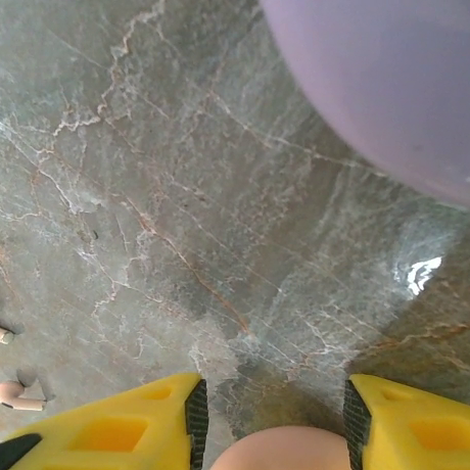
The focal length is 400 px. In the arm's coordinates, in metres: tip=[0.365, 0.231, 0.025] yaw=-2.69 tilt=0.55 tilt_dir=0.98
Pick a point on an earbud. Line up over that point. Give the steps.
Earbud: at (9, 391)
Going straight down, the gripper lands at: (291, 366)
Gap right in the image ≈ -0.181 m
Gap up in the image ≈ -0.144 m
Image right, in the arm's axes = (cos(yaw), sin(yaw)) = (cos(-2.69), sin(-2.69)) = (-0.900, -0.436)
Image up, in the arm's axes = (-sin(yaw), cos(yaw)) = (0.436, -0.900)
Move = gap right × image right + gap up × image up = -0.181 × (-0.900, -0.436) + (-0.144) × (0.436, -0.900) = (0.100, 0.209) m
New position = tip + move = (0.365, 0.231) + (0.100, 0.209) = (0.465, 0.440) m
Distance to move = √(0.100² + 0.209²) = 0.232 m
Lined up before moving (within 0.02 m)? 0.232 ≥ 0.02, so no
